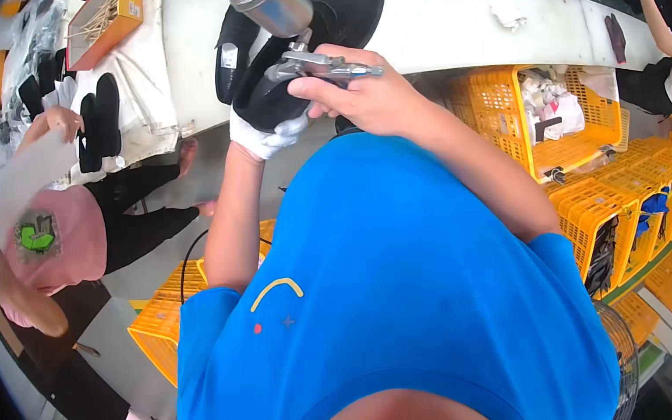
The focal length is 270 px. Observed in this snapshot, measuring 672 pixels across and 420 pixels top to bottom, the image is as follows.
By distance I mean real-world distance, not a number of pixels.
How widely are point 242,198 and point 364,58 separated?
263 millimetres

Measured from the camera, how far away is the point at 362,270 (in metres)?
0.220

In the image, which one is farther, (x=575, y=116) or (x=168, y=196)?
(x=168, y=196)

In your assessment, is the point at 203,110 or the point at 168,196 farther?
the point at 168,196

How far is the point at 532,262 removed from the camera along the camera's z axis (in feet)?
0.657

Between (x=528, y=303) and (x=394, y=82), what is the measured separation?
227mm

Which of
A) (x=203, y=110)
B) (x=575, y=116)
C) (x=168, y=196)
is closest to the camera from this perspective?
(x=203, y=110)

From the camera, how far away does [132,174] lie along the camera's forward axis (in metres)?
1.145

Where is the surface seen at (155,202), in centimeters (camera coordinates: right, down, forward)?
(-98.3, -2.1, 121.2)

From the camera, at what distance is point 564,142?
819 millimetres

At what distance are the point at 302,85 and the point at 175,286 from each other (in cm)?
154.1

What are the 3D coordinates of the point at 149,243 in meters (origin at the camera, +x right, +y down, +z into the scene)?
(-0.869, 0.167, 1.020)

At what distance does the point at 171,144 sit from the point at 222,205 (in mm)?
371

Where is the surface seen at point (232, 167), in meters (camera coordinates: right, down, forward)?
(-0.156, -0.060, 0.376)

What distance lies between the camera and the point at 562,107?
0.764 meters

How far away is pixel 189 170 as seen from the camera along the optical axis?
129.0cm

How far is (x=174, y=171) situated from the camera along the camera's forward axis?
4.103 feet

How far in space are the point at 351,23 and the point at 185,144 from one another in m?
1.310

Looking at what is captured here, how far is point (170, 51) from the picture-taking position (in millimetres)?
467

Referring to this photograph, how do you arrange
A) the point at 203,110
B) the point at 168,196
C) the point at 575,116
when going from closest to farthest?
the point at 203,110 → the point at 575,116 → the point at 168,196

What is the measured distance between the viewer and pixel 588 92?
2.216 ft

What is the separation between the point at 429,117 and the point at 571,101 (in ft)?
3.592
